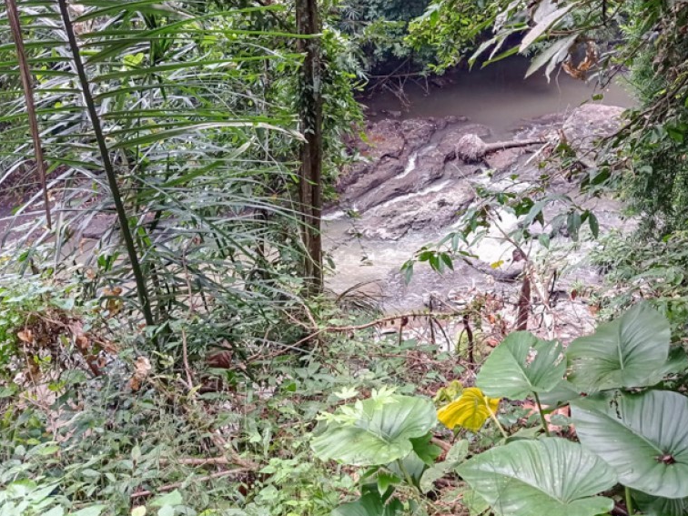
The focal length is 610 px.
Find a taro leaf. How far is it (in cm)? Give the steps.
Pixel: (541, 481)
Opposite edges: (457, 472), (610, 487)
Size in pixels = sqrt((610 - 457)**2 + (487 - 472)**2) = 154 px
Actual size ~ 38.0 cm
Depth = focal length * actual size / size in pixels = 610 * 38.0 / 154 = 150.5 cm
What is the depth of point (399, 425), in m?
1.586
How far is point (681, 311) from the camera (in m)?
1.785
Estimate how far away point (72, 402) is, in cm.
192.0
